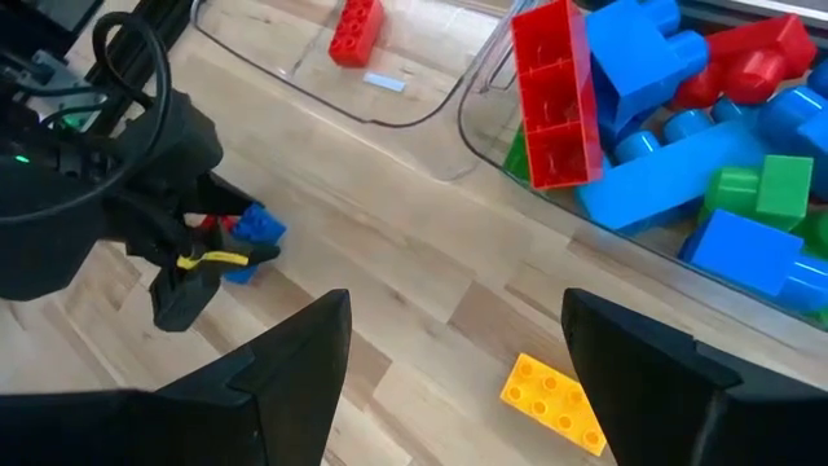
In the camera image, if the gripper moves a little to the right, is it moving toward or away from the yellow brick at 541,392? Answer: toward
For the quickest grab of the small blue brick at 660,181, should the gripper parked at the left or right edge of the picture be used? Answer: right
